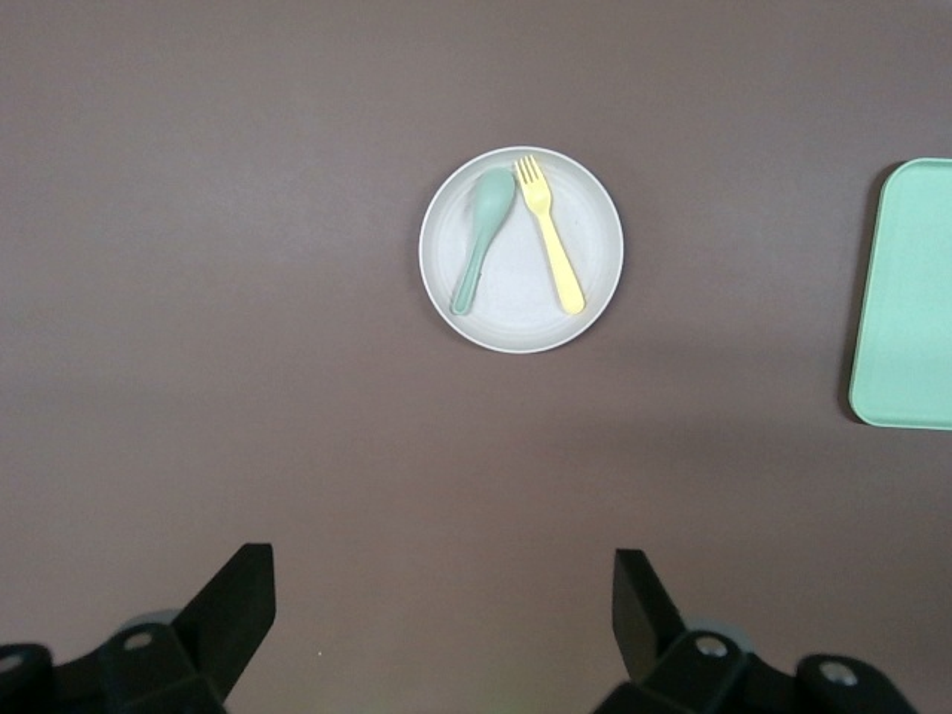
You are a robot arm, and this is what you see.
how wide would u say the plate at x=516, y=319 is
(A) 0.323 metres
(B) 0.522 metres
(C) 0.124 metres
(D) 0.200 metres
D
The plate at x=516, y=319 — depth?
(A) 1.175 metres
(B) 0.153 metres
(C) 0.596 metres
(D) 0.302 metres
C
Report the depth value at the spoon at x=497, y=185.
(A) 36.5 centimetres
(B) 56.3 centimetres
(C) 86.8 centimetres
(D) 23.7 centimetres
B
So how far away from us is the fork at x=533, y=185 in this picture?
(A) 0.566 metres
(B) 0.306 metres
A
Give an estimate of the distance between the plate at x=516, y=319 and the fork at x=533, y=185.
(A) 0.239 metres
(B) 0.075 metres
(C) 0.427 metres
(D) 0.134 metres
D
